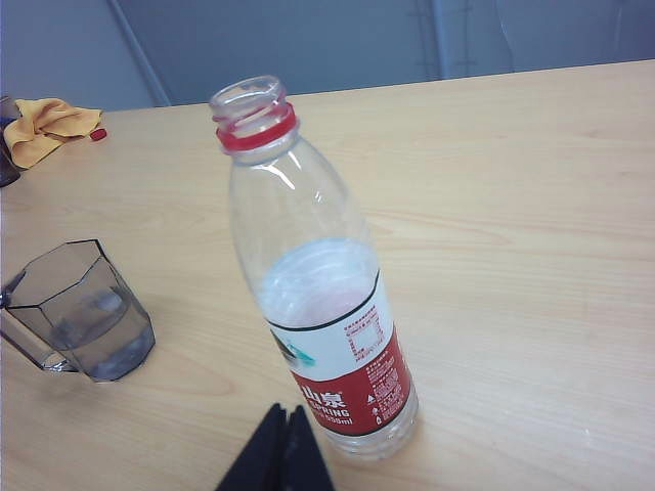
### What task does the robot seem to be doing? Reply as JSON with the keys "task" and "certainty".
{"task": "reaching for the open water bottle, perhaps to pick it up and pour", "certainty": "medium"}

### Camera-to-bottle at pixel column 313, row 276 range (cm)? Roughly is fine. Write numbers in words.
twenty centimetres

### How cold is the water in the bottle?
I can't tell the water's temperature from a photo.

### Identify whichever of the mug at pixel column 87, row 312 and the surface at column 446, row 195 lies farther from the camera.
the surface at column 446, row 195

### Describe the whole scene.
An open, partly filled plastic bottle with a red and white label stands on a light wooden table, with dark gripper tips just in front of it. To the left is a see-through grey mug with angular sides, and farther back lie a crumpled yellow-orange cloth and a small red object. Behind the table is a blue-grey background.

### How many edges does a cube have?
A cube has 12 edges.

